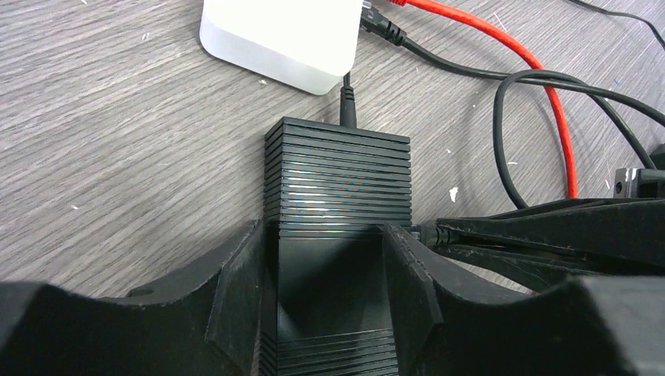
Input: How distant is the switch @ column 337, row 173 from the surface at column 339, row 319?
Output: 6.0 cm
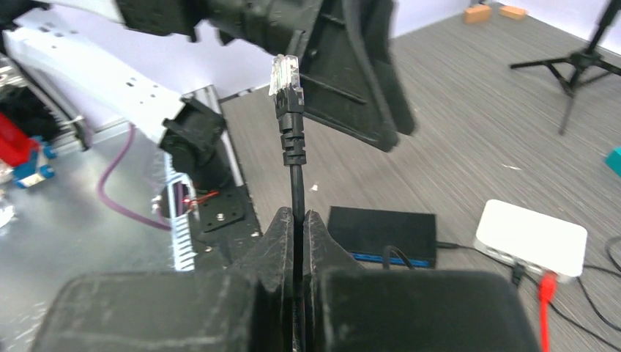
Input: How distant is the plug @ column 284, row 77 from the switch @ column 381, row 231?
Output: 31.3 cm
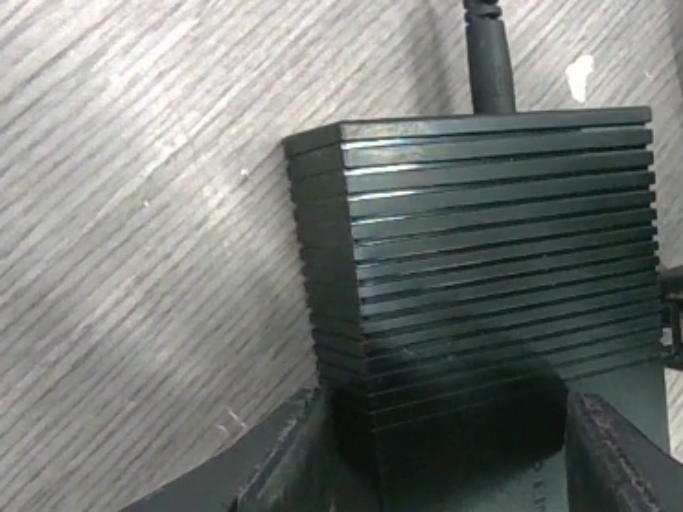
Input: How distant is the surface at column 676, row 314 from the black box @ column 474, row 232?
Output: 6.4 cm
